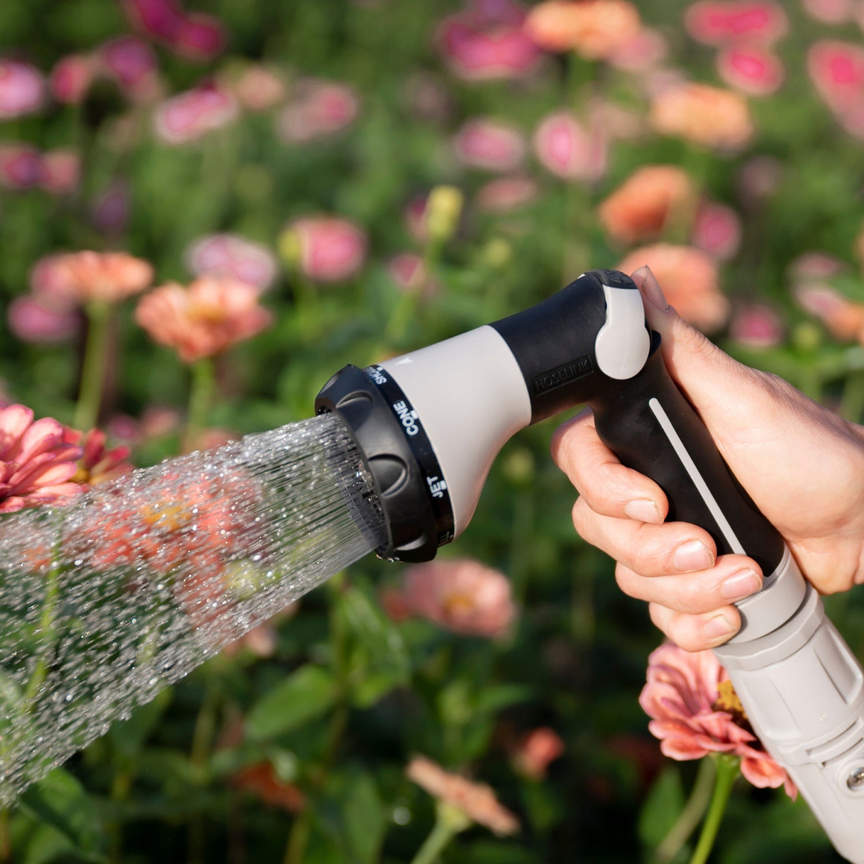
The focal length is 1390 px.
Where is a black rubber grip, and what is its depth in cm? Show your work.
Position in the image: (671, 465)
Endpoints: (610, 379), (774, 569)
Size in the image = √((774 − 610)² + (569 − 379)²) = 251 px
True size ≈ 10.1 cm
Depth = focal length × true size ÷ size in the image = 1390 × 10.1 ÷ 251 = 55.9 cm
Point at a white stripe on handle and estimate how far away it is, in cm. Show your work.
Position in the image: (696, 476)
Endpoints: (651, 400), (741, 554)
Size in the image = √((741 − 651)² + (554 − 400)²) = 178 px
True size ≈ 7.2 cm
Depth = focal length × true size ÷ size in the image = 1390 × 7.2 ÷ 178 = 56.2 cm
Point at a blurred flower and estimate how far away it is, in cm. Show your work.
Position in the image: (703, 714)
Endpoints: (648, 658), (790, 797)
Size in the image = √((790 − 648)² + (797 − 658)²) = 199 px
True size ≈ 8.3 cm
Depth = focal length × true size ÷ size in the image = 1390 × 8.3 ÷ 199 = 58.0 cm
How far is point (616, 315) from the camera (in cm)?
53.3
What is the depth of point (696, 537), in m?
0.559
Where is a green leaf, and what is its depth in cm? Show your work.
Position in the image: (291, 703)
Endpoints: (246, 734), (332, 676)
Size in the image = √((332 − 246)² + (734 − 676)²) = 104 px
True size ≈ 5.6 cm
Depth = focal length × true size ÷ size in the image = 1390 × 5.6 ÷ 104 = 74.8 cm
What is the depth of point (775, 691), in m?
0.566
